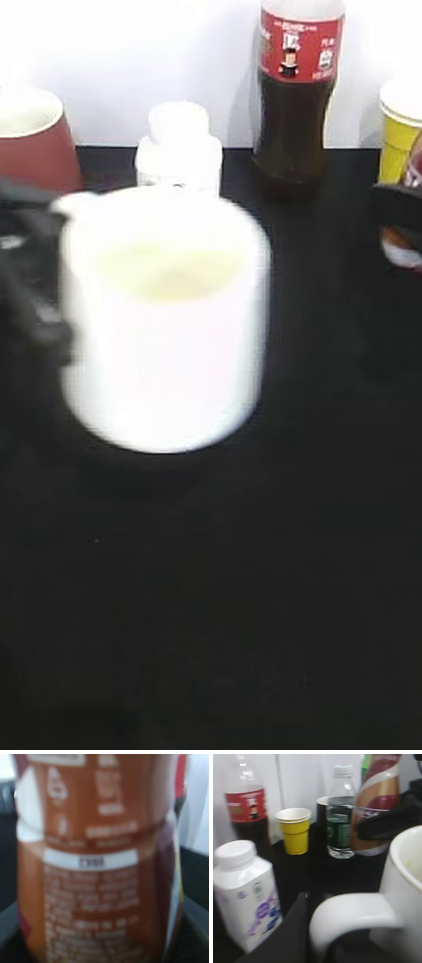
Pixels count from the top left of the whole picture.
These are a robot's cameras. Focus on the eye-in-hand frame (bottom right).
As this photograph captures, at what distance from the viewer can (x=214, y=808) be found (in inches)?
14.66

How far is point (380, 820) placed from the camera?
0.203 metres

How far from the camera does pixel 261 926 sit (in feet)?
0.840

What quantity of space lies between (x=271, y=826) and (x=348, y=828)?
0.633ft

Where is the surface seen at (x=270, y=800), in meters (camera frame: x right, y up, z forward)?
(-0.106, 0.132, 0.475)

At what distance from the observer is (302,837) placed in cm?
44.6

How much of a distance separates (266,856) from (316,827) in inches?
8.05

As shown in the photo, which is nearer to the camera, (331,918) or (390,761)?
(331,918)

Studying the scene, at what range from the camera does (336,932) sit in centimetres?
7.0

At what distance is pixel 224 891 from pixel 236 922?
3.9 cm

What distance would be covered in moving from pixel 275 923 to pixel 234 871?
3.59 inches

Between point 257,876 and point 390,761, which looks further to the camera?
point 257,876

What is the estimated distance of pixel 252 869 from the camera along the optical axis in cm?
23.3

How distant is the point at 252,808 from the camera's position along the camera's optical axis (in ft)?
1.047

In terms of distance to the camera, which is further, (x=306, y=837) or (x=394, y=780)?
(x=306, y=837)

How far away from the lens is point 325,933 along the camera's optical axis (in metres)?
0.071

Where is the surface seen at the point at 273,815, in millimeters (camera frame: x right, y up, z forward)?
(-102, 101, 494)
